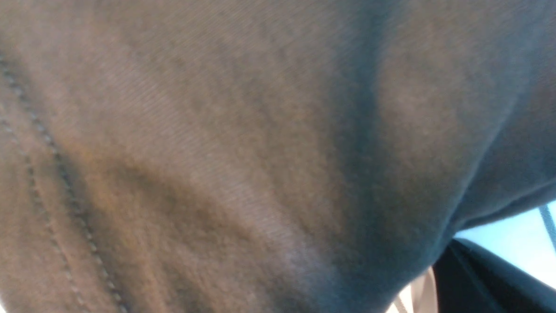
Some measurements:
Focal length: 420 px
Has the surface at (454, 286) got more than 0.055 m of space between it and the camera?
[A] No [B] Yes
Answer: B
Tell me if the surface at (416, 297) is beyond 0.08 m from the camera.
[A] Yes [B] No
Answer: A
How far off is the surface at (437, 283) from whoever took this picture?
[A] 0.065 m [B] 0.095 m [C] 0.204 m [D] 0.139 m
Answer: B
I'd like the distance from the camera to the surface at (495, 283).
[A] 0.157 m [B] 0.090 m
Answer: B
